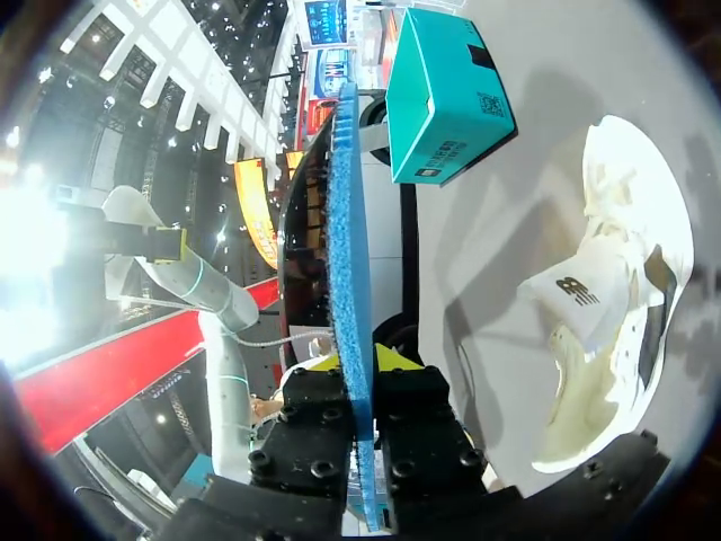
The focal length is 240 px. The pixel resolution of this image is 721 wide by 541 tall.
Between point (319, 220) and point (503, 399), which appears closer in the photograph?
point (503, 399)

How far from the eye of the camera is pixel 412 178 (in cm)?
57.7

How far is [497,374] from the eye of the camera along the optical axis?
355 mm

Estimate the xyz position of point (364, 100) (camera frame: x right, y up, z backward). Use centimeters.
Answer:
(-1.6, 201.6, -257.1)

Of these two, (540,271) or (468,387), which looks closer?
(540,271)

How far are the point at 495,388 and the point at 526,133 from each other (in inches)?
17.22

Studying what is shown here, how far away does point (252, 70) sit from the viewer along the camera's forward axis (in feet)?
19.430

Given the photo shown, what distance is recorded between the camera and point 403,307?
2.629m

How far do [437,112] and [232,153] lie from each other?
785.7 centimetres

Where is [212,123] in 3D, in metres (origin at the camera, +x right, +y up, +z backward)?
(-4.454, 3.946, -5.059)

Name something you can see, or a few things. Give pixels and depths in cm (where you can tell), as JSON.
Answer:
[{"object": "shoe", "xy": [614, 327]}, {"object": "insole", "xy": [344, 259], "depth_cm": 5.8}]

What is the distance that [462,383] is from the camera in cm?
50.0

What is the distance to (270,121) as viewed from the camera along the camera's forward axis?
658.9 centimetres

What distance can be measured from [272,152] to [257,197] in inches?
64.49

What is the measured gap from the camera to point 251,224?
6.389 metres

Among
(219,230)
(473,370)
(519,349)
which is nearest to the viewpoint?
(519,349)

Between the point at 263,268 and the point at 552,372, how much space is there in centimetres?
748.5

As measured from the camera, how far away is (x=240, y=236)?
6561mm
